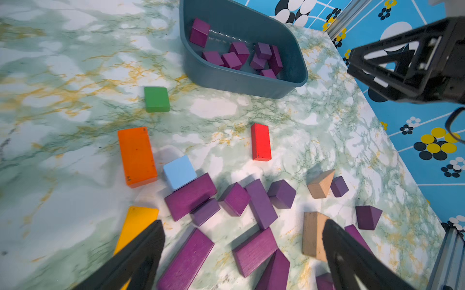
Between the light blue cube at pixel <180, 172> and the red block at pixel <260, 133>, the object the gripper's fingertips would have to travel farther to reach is the red block.
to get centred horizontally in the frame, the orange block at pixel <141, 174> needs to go right.
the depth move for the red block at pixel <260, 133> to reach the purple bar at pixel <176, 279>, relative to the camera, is closer
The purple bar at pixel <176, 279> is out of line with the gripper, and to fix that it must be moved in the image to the right.
